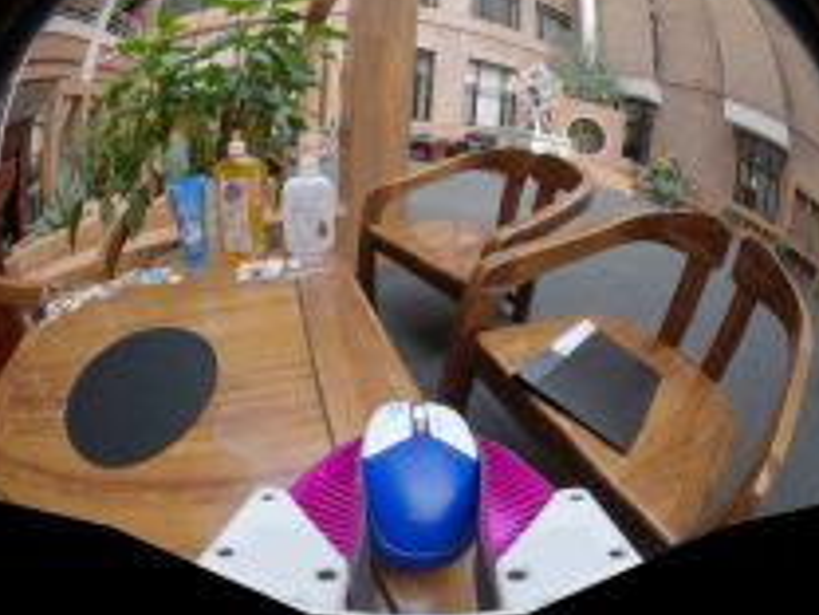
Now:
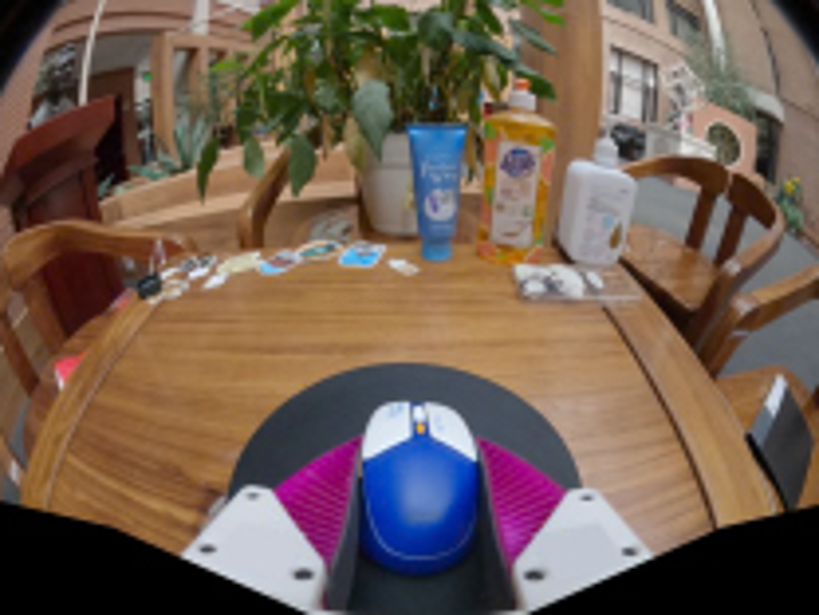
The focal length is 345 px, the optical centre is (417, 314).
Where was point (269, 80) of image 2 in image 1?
[118, 143]
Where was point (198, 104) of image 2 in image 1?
[77, 156]
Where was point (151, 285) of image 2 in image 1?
[41, 314]
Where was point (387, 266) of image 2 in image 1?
[166, 280]
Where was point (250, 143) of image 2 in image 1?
[105, 199]
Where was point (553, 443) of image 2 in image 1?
[210, 357]
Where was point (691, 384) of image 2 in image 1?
[344, 318]
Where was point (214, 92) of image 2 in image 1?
[91, 142]
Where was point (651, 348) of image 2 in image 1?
[319, 300]
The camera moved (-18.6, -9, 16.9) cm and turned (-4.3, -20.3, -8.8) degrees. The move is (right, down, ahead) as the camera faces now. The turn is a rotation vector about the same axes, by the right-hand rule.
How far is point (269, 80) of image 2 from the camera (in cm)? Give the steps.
Same point in image 1: (118, 143)
Lens distortion: too large to triangulate
Estimated depth ≈ 69.9 cm
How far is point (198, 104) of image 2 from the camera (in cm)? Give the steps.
Same point in image 1: (77, 156)
Lens distortion: too large to triangulate
Estimated depth ≈ 390.2 cm
